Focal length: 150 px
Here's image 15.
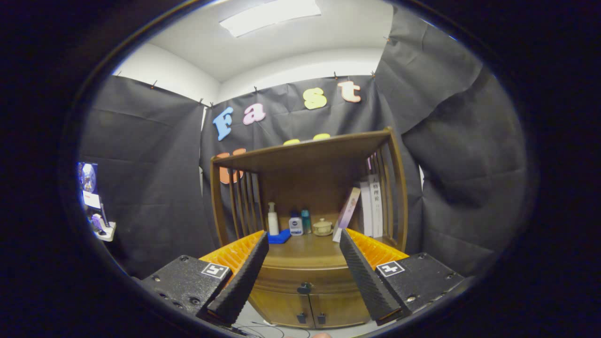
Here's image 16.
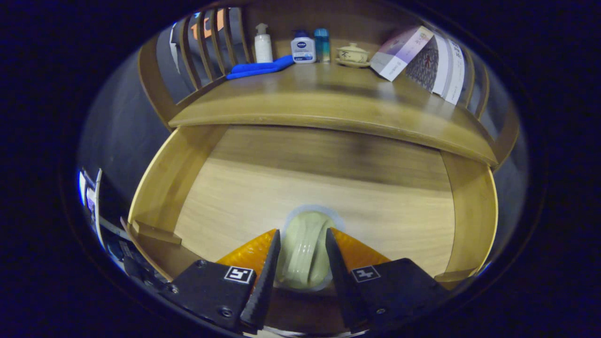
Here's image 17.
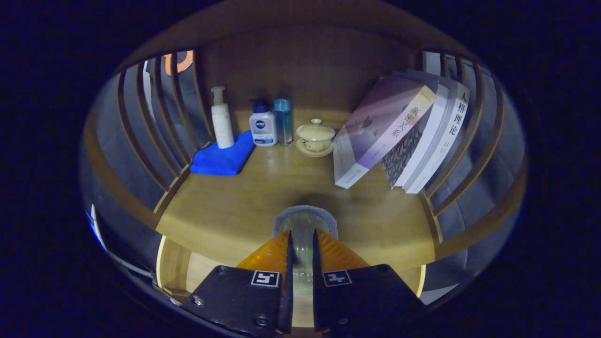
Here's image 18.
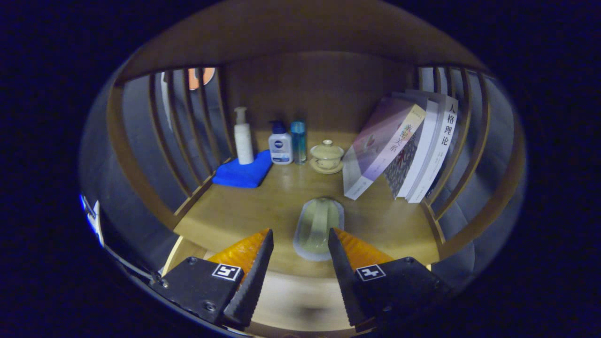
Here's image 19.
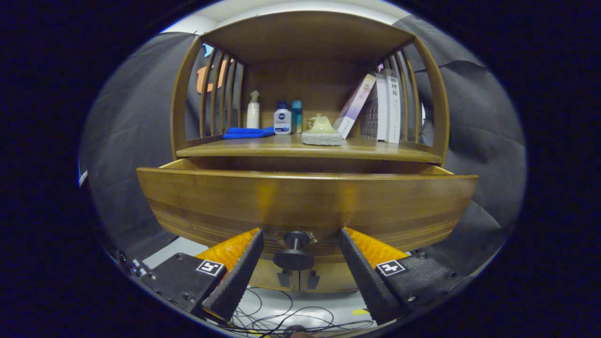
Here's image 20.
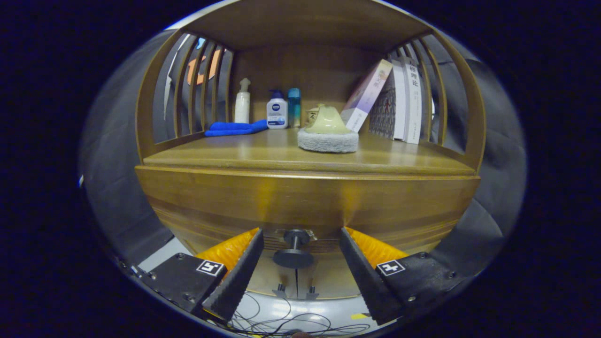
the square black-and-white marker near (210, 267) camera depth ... 5.5 centimetres
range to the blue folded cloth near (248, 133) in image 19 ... 41.7 centimetres
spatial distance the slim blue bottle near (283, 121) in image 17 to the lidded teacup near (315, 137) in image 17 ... 8.9 centimetres
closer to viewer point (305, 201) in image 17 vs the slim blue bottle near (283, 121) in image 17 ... point (305, 201) in image 17
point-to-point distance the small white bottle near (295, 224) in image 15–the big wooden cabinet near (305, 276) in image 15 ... 34.7 centimetres
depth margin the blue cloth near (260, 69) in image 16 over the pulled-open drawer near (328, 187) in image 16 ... 3.5 centimetres
